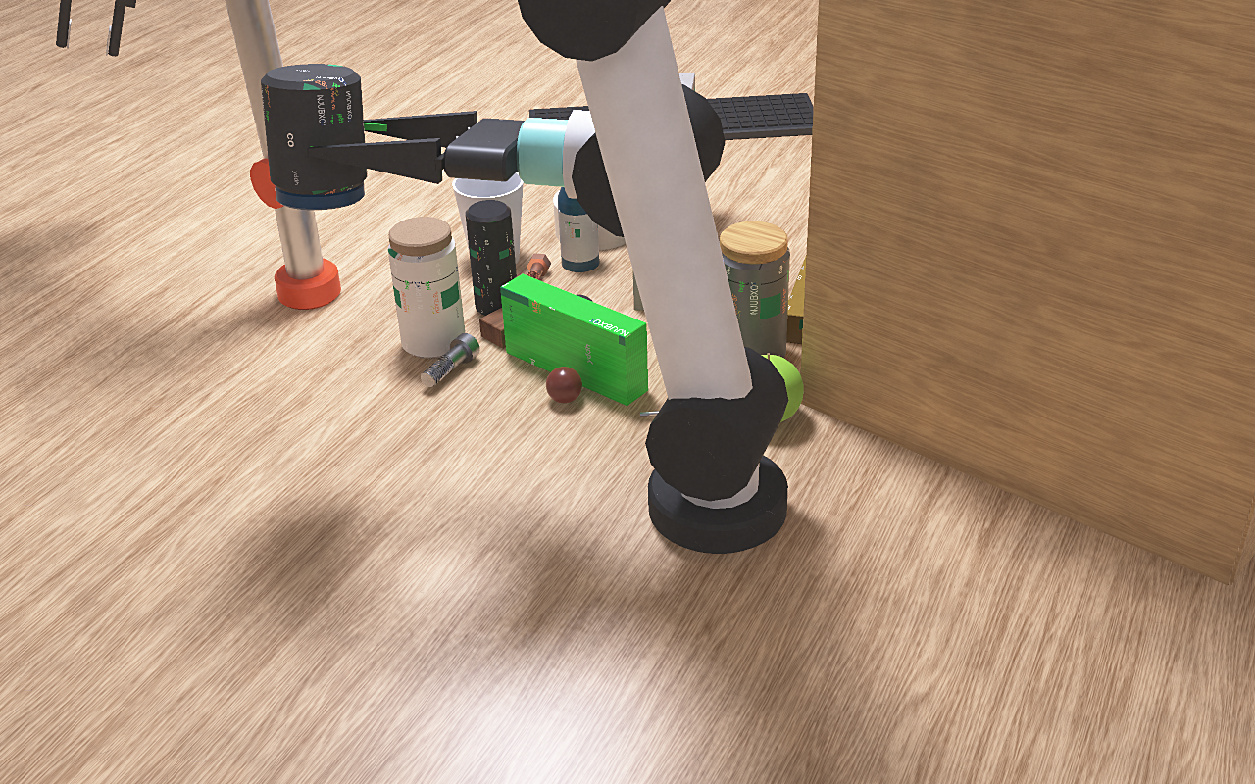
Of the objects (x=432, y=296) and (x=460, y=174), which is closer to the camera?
(x=460, y=174)

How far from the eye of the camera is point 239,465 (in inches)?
57.22

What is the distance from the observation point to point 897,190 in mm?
1303

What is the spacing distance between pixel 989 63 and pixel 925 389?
1.135ft

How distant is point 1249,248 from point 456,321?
33.26 inches

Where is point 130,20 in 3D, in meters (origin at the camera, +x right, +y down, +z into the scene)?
(-0.919, -0.688, 2.592)

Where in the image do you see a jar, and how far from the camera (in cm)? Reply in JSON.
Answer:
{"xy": [426, 285], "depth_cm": 155.0}

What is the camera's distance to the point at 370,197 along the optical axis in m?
1.958

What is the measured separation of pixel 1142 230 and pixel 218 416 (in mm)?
961

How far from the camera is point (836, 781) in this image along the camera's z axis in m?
1.093

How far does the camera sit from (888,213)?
4.337ft

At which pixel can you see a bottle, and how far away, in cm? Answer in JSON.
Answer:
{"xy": [577, 235], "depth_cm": 173.6}

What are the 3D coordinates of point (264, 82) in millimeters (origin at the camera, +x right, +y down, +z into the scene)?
(-326, -278, 1259)

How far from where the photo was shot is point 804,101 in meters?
2.147

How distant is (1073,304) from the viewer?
1.235m

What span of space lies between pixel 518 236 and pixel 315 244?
0.252 metres

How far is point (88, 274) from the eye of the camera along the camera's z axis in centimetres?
179.9

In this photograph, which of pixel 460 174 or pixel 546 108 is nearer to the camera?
pixel 460 174

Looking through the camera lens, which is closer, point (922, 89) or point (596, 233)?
point (922, 89)
